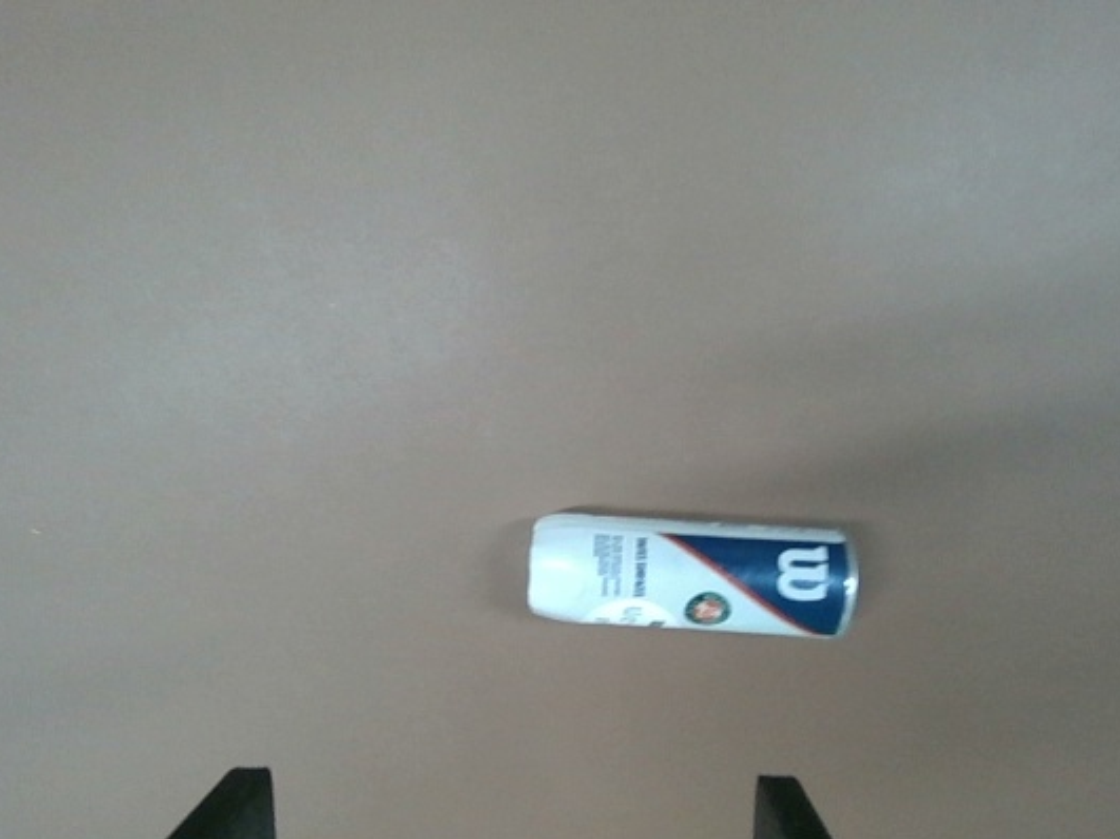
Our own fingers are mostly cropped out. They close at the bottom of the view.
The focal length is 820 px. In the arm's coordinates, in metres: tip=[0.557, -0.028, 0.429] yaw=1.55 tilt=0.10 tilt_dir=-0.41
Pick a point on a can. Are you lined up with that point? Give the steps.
Can: pixel (688, 574)
Where the gripper would land: (574, 493)
Gap right in the picture ≈ 0.076 m
Gap up in the picture ≈ -0.043 m
Picture right, in the arm's axes = (cos(yaw), sin(yaw)) = (cos(1.55), sin(1.55)) = (0.021, 1.000)
Picture up, in the arm's axes = (-sin(yaw), cos(yaw)) = (-1.000, 0.021)
Move = gap right * picture right + gap up * picture up = 0.076 * (0.021, 1.000) + (-0.043) * (-1.000, 0.021) = (0.045, 0.075) m
New position = tip + move = (0.557, -0.028) + (0.045, 0.075) = (0.602, 0.047) m
Distance to move = sqrt(0.045^2 + 0.075^2) = 0.087 m
Lined up (within 0.02 m)? 0.087 >= 0.02, so no
